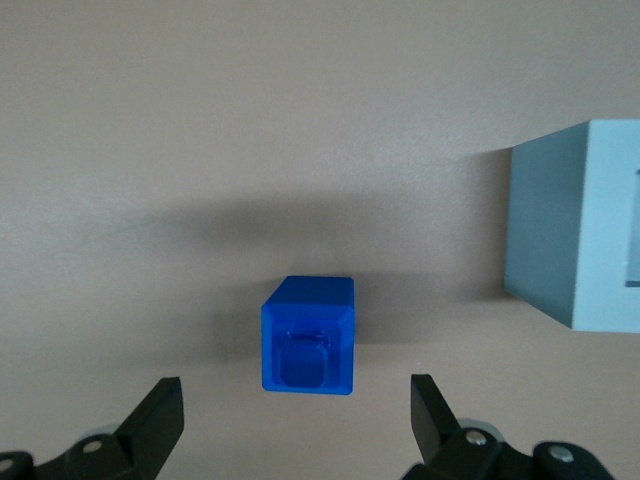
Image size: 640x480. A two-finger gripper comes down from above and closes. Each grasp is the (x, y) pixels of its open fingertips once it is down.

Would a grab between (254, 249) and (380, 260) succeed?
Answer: No

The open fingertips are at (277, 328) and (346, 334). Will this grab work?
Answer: No

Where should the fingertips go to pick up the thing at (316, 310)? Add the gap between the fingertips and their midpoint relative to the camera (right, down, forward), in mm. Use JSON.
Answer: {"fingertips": [[251, 328], [373, 333]], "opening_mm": 67, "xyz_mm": [-7, 50, 212]}

